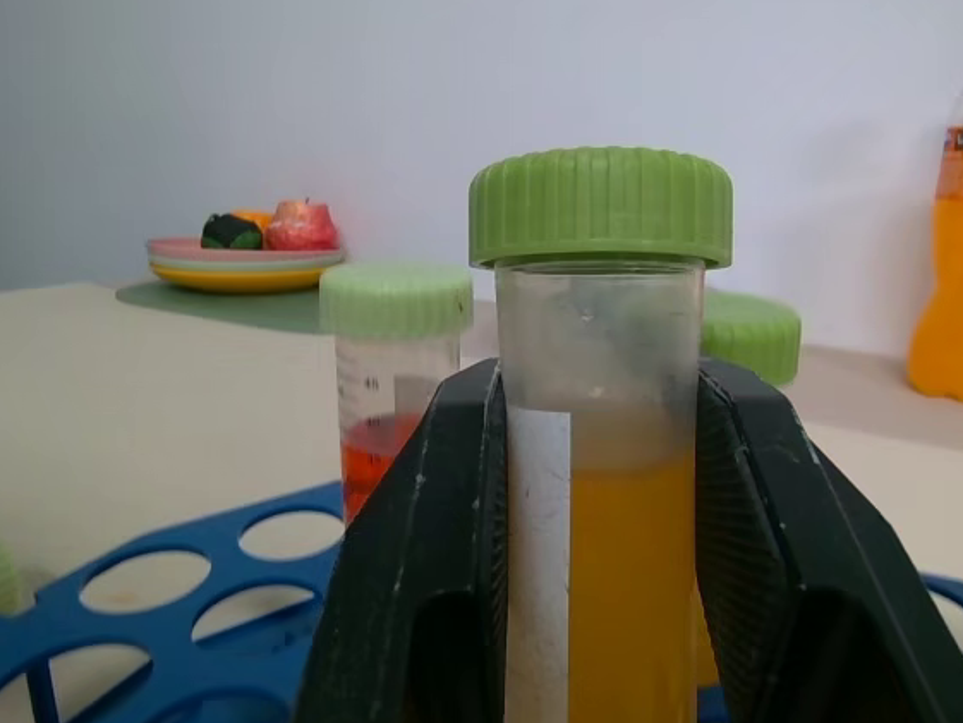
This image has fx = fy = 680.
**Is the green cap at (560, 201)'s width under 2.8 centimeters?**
Yep

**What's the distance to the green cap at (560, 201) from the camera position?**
Depth: 75 millimeters.

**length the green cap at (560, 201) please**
Best guess, 32 millimeters.

